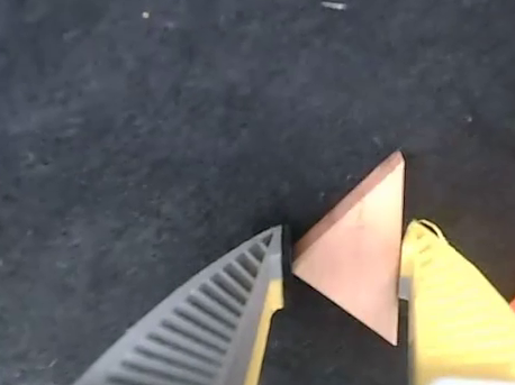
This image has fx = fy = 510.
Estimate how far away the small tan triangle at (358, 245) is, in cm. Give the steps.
Physical size ≈ 2.4 cm
Edge pixels: (297, 243), (400, 248)
Size in pixels = √((400 − 297)² + (248 − 243)²) = 103 px
Distance from the camera = focal length × physical size ÷ size in pixels = 510 × 2.4 ÷ 103 = 11.9 cm
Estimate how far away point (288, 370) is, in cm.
13.3
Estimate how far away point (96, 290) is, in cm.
11.9
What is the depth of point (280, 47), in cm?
10.0
